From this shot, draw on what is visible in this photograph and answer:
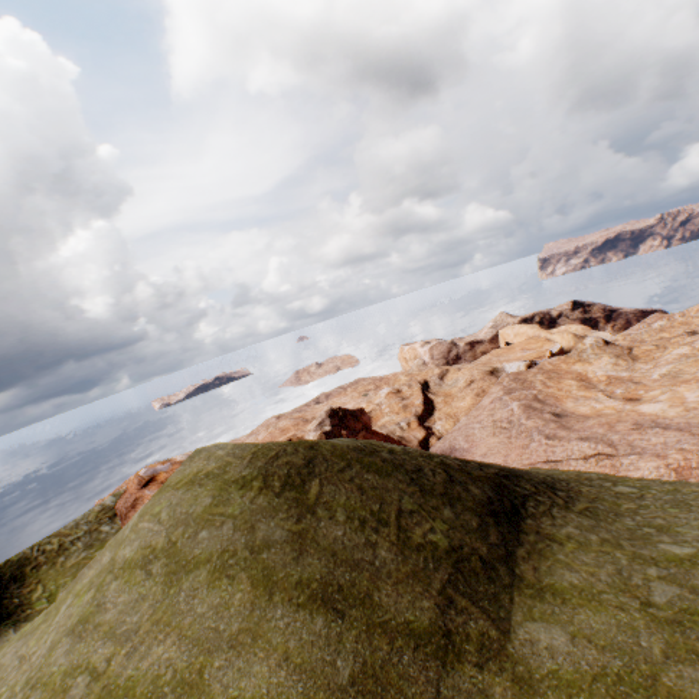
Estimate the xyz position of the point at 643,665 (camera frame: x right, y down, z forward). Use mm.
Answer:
(6393, 6922, 10049)

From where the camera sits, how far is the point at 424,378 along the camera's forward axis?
67231mm

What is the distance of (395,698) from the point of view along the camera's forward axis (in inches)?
374

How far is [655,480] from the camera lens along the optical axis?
81.3 feet

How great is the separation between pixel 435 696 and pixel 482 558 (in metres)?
4.73

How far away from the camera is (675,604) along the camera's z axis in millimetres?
11951

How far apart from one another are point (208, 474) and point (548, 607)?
37.6 feet

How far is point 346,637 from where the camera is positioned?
10.7 meters

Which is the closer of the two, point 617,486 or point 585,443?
point 617,486

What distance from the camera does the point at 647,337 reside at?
56983 millimetres

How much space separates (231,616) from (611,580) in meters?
10.5

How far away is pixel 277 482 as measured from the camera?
15.5 meters

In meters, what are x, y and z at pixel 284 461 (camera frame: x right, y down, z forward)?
(-2.33, 4.11, 16.47)

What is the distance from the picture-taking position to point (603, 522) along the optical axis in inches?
676

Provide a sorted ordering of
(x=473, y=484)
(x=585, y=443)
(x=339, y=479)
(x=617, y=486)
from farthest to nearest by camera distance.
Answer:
(x=585, y=443) > (x=617, y=486) > (x=473, y=484) > (x=339, y=479)

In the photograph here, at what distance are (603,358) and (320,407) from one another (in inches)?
1543

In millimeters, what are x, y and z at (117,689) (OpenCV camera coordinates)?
(-5396, 7954, 10654)

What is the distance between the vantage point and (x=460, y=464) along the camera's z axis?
780 inches

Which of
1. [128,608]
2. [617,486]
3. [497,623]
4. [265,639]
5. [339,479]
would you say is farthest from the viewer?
[617,486]

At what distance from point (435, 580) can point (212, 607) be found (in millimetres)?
5929

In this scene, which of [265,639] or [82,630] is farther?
[82,630]

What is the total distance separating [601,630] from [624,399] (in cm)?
3266

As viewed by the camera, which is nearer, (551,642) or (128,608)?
(551,642)
